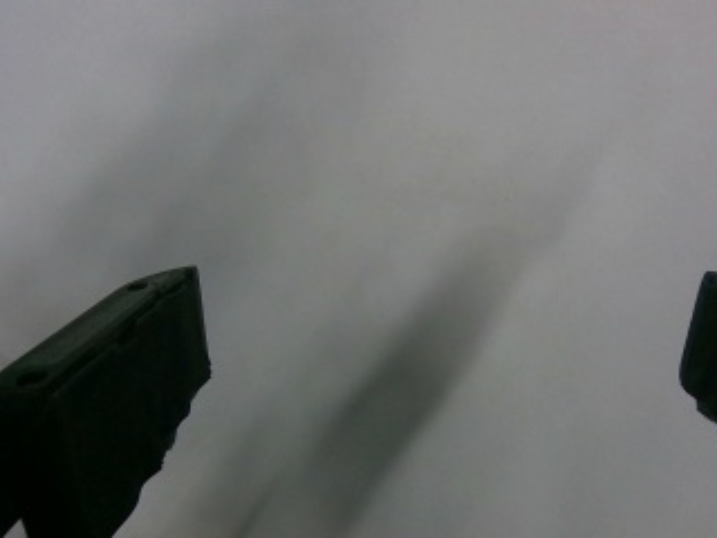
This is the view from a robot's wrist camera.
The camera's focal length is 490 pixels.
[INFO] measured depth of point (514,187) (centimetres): 15.4
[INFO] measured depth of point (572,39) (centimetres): 15.5
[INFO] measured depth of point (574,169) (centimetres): 15.5
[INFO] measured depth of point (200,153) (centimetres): 15.2
